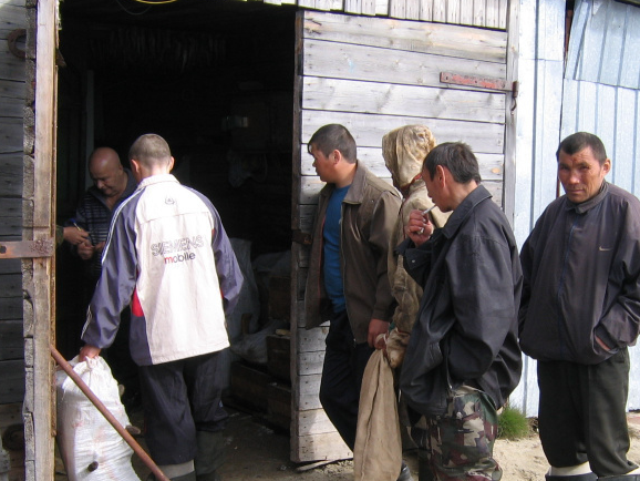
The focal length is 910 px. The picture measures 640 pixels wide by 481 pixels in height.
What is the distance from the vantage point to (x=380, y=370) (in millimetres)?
4430

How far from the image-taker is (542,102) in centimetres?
623

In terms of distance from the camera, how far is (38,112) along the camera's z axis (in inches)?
131

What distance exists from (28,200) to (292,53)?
4.66 metres

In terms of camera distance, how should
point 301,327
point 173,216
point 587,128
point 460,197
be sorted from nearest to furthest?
1. point 460,197
2. point 173,216
3. point 301,327
4. point 587,128

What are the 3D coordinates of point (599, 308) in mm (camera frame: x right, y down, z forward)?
(1179, 285, 3770)

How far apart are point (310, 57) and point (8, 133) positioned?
171cm

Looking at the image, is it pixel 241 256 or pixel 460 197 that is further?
pixel 241 256

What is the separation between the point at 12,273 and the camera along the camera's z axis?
14.4ft

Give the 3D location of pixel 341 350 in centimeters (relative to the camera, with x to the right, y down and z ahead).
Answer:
(12, 60, 497)

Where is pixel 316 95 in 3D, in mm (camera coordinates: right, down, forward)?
(-17, -814, 5279)

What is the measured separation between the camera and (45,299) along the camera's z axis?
337 centimetres

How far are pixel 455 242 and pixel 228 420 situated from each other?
3404mm

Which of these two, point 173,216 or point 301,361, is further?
point 301,361

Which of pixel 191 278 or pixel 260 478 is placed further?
pixel 260 478

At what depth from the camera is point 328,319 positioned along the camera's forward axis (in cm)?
520

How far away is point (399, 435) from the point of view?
177 inches

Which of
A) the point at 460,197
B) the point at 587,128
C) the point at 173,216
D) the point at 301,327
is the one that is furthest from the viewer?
the point at 587,128

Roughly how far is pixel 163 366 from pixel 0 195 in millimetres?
1081

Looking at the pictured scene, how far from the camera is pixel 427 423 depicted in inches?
146

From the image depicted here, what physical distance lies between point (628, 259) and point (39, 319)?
7.67ft

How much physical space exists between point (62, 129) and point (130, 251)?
3881mm

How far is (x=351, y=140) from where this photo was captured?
494 cm
